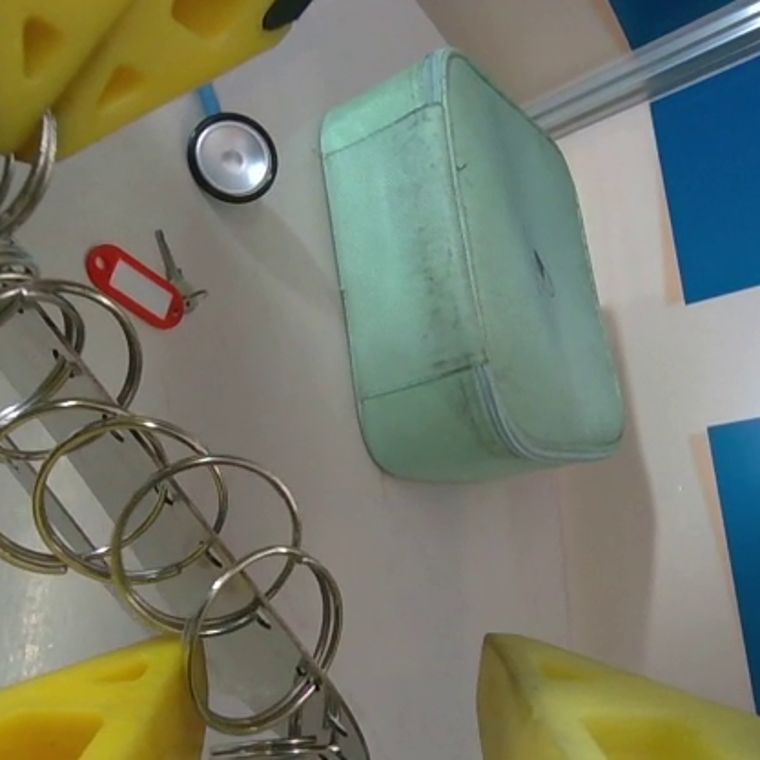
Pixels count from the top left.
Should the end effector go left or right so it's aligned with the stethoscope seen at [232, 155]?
left

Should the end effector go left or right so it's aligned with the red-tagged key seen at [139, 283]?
left

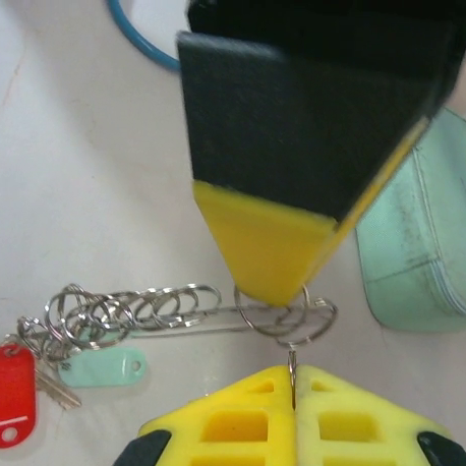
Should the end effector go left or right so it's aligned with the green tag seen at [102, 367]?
left

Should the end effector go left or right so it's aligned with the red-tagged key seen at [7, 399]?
left

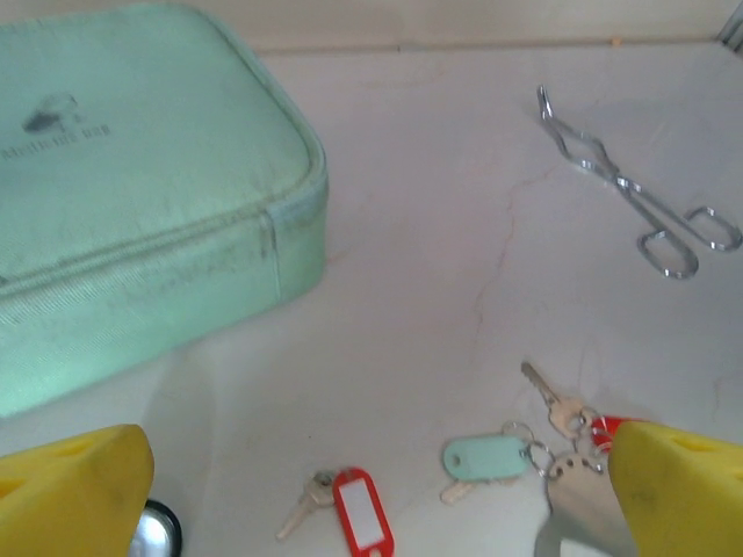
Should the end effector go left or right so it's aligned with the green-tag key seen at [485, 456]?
right

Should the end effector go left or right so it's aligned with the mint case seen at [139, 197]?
left

